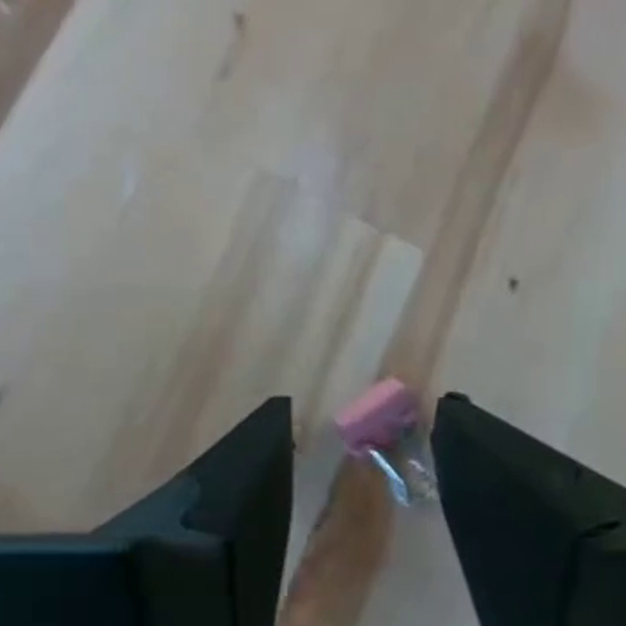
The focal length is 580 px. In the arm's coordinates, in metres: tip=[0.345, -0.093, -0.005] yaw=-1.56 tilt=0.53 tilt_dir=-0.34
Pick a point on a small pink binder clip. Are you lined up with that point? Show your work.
Small pink binder clip: pixel (373, 421)
Where the gripper would land: (365, 423)
Error right in the picture ≈ 0.001 m
Error up in the picture ≈ 0.001 m
Picture right, in the arm's axes = (cos(yaw), sin(yaw)) = (cos(-1.56), sin(-1.56)) = (0.011, -1.000)
Picture up, in the arm's axes = (-sin(yaw), cos(yaw)) = (1.000, 0.011)
Move = error right × picture right + error up × picture up = 0.001 × (0.011, -1.000) + 0.001 × (1.000, 0.011) = (0.001, -0.001) m
Goal = tip + move = (0.345, -0.093) + (0.001, -0.001) = (0.346, -0.094) m
Distance to move = √(0.001² + (-0.001)²) = 0.001 m
Lined up (within 0.02 m)? 0.001 < 0.02, so yes
